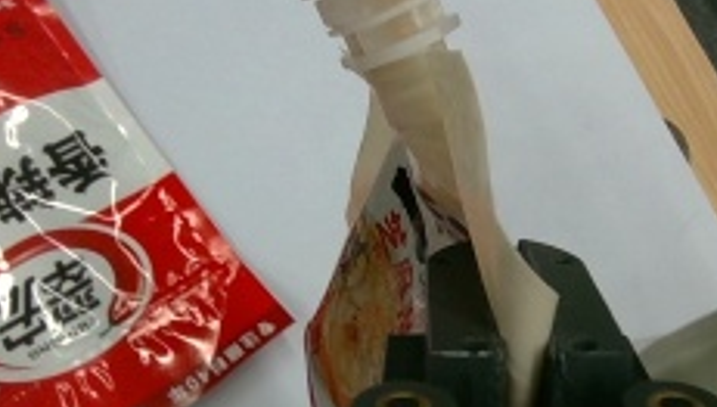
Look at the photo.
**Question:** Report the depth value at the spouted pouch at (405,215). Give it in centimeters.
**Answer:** Close to 11.8 cm.

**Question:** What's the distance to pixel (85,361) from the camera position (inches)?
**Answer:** It's 12.0 in away.

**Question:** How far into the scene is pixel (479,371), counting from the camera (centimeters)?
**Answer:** That's 7.5 cm.

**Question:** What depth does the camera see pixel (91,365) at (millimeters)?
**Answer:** Looks like 304 mm.

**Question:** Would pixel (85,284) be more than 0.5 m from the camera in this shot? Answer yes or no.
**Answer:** No

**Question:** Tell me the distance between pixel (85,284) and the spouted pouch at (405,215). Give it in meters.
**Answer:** Straight line: 0.243 m.

